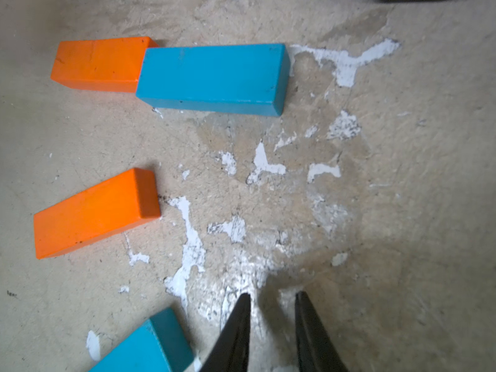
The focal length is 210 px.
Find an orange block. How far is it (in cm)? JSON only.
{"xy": [115, 205], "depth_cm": 12.1}
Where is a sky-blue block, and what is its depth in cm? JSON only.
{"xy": [233, 79], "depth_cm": 10.7}
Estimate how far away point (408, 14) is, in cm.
10.1
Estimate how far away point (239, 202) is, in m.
0.114
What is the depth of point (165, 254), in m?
0.124
